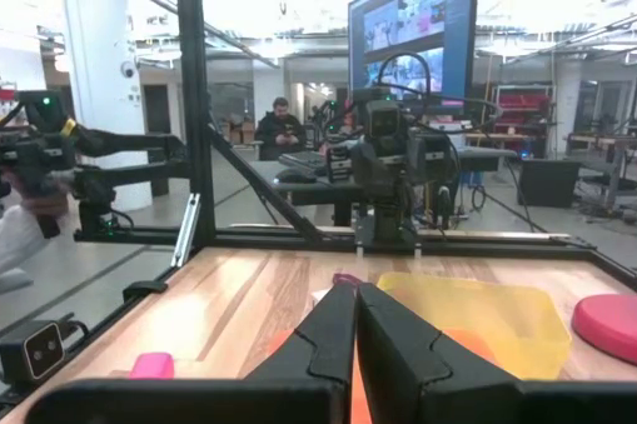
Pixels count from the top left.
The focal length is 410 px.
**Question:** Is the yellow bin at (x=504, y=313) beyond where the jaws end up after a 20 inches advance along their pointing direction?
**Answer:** no

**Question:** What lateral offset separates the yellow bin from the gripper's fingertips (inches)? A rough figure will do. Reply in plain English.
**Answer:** My estimate is 8 inches to the right.

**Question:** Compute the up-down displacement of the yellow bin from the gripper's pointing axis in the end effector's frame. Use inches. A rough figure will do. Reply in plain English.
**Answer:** You need 8 inches down.

